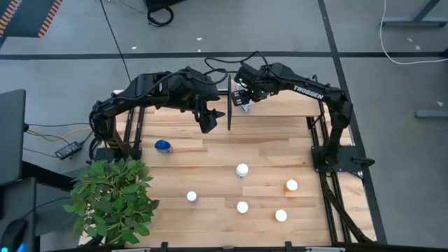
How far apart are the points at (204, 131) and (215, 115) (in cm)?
5.6
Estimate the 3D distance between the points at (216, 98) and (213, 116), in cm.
12.2
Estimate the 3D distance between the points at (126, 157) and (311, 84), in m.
0.738
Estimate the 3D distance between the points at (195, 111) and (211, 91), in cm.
9.5
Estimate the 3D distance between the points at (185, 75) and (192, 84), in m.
0.027
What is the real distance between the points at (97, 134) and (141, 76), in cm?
25.6
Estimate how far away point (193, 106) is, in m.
0.618
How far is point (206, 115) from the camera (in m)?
0.618
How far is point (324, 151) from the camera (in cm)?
91.8
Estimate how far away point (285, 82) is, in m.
0.663
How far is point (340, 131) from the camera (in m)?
0.780
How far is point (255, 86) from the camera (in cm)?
76.9
